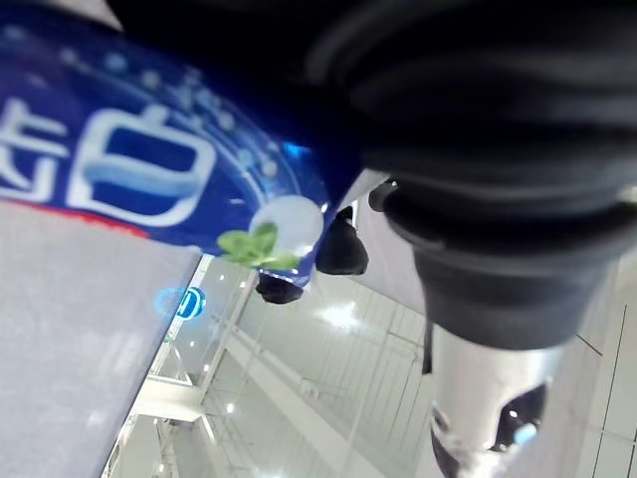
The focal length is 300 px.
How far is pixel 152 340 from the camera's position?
1.227 feet

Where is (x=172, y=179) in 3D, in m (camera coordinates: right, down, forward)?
(-0.034, -0.016, 0.067)

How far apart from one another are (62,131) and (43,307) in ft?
1.198

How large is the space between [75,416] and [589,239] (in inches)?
18.57

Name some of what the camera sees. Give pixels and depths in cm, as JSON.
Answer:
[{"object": "tube", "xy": [150, 149], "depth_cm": 6.3}]

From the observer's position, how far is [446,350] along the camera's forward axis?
88 mm

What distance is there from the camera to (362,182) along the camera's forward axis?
78 mm

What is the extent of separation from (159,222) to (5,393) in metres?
0.397

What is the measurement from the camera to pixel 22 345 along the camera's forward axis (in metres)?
0.306

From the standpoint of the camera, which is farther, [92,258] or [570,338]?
[92,258]

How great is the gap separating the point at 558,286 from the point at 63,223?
1.357 ft

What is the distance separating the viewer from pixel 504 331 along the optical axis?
0.246 ft

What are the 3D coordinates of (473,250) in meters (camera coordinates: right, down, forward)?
(0.032, 0.000, 0.066)

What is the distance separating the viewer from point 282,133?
6.9 cm

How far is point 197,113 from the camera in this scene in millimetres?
62

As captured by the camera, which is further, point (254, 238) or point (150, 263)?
point (150, 263)

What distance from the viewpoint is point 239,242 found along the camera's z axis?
8.0 centimetres
